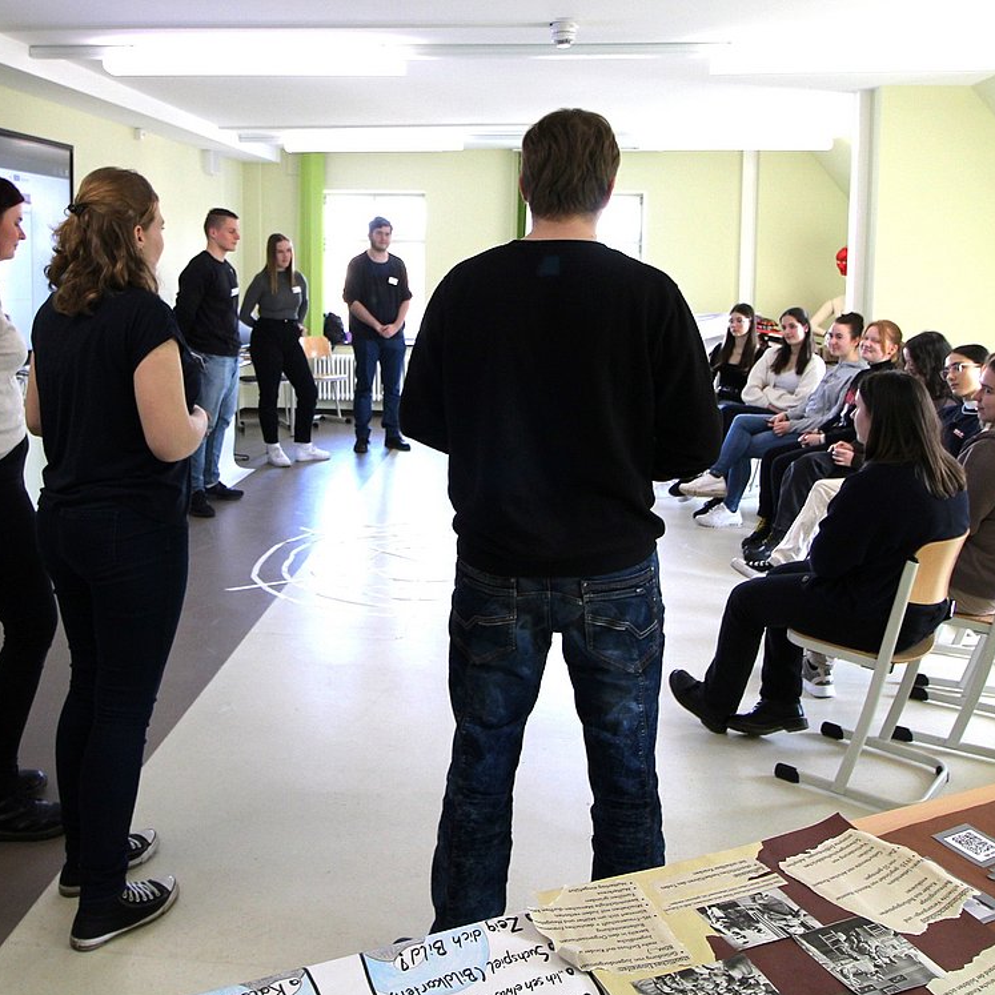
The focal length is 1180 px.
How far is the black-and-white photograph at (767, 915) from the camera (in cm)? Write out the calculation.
Edges: (699, 908), (821, 925)
Real span ≈ 12.1 cm
Apparent span = √((821 − 699)² + (925 − 908)²) = 123 px
Depth = focal length × real span / apparent span = 1180 × 12.1 / 123 = 116.1 cm
